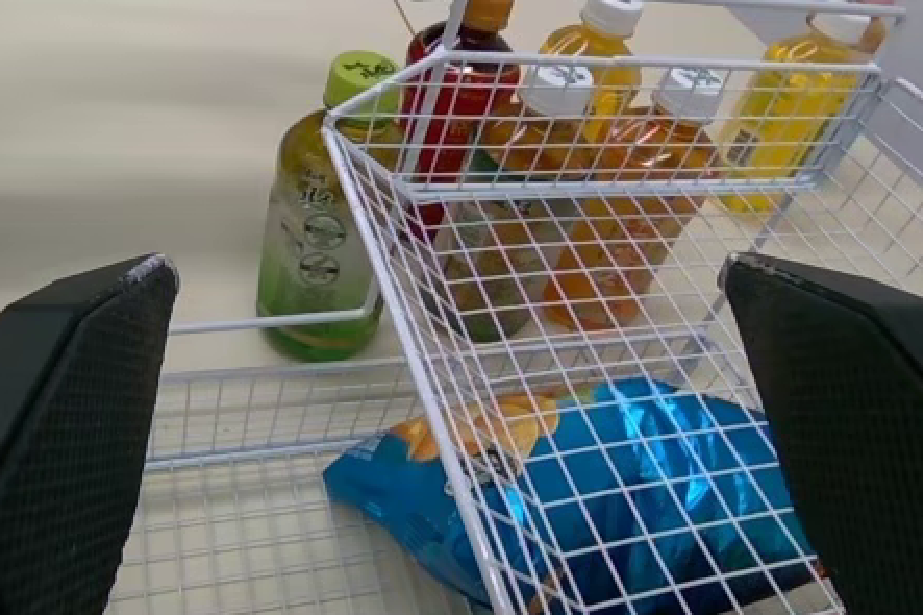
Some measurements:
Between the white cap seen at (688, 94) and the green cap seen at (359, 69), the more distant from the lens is the white cap.
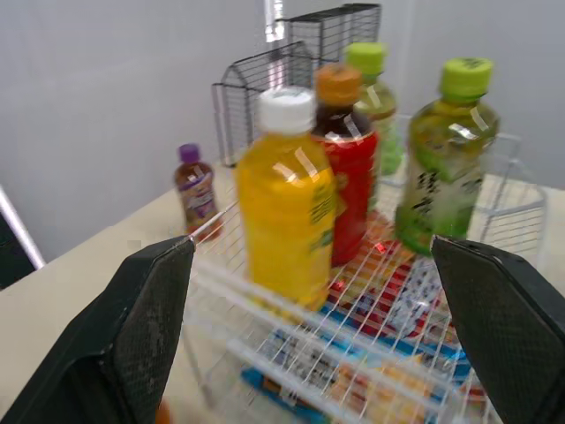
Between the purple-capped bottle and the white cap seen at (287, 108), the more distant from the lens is the purple-capped bottle.
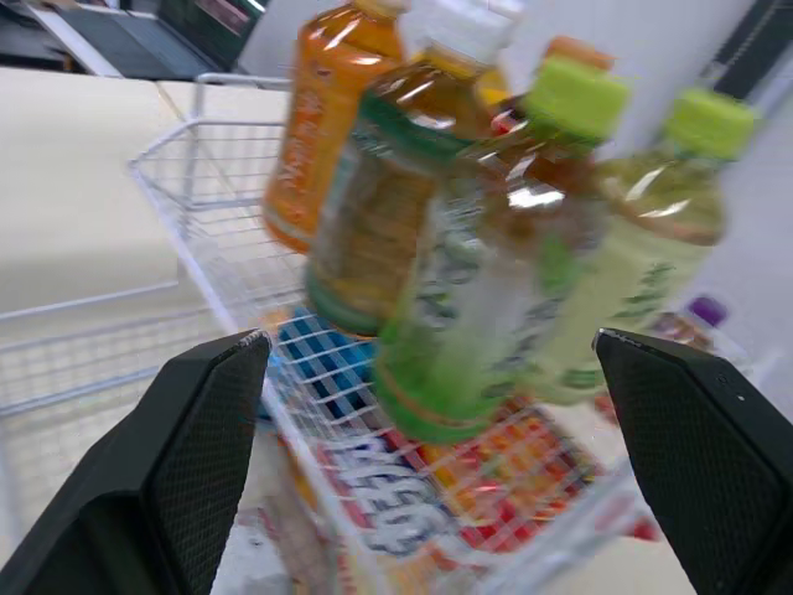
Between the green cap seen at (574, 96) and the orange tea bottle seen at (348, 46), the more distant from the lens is the orange tea bottle.
